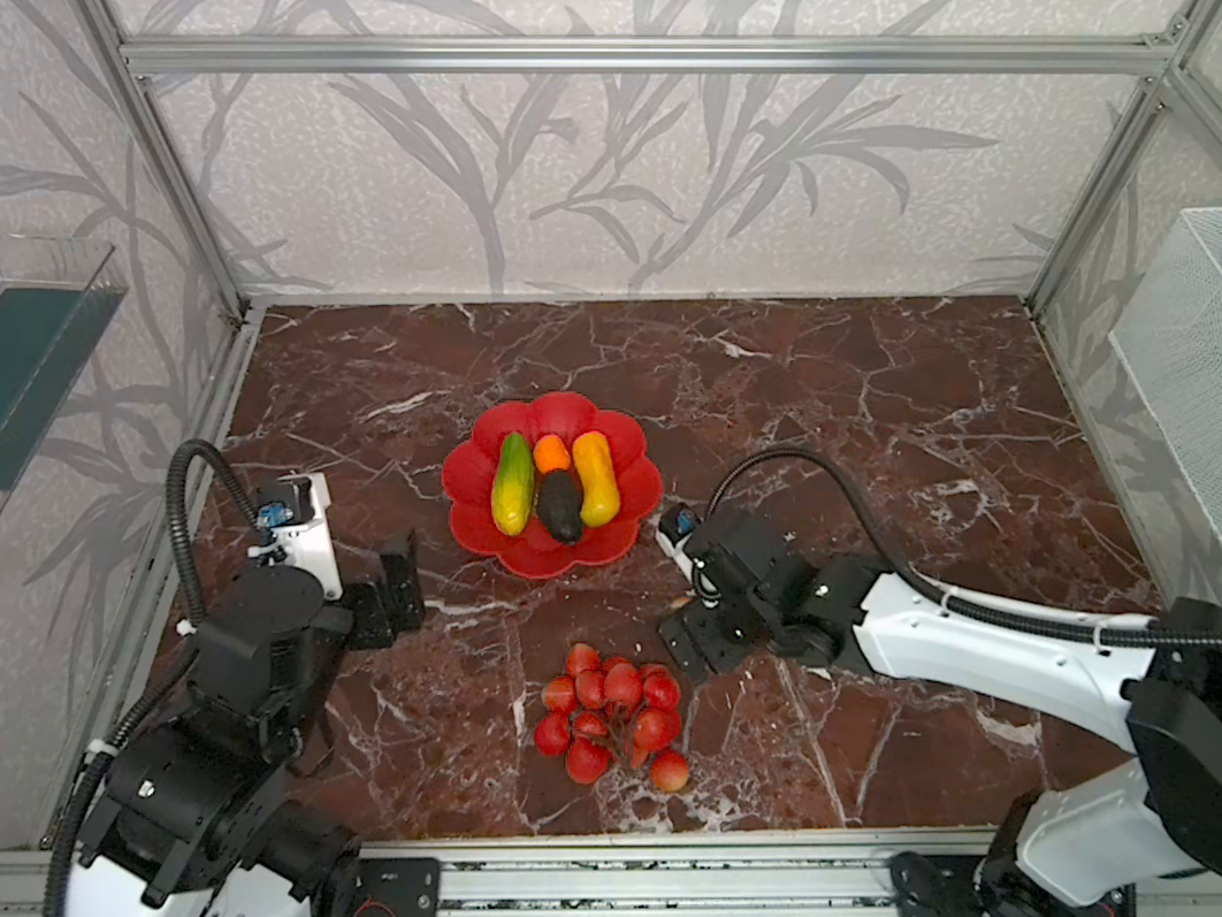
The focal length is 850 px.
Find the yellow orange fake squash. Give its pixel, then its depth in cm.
(602, 502), 98.0 cm
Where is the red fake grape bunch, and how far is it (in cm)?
(603, 712), 84.0 cm
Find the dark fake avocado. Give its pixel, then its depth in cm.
(560, 497), 97.8 cm
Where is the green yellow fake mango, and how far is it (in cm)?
(512, 478), 100.5 cm
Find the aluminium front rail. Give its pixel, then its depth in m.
(499, 898), 0.770 m
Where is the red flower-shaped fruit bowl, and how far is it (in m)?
(467, 478), 1.014 m
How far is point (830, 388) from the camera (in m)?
1.148
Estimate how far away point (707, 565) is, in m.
0.685
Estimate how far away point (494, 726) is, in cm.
85.9
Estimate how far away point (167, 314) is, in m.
1.111
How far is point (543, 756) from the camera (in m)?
0.831
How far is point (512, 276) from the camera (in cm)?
125.2
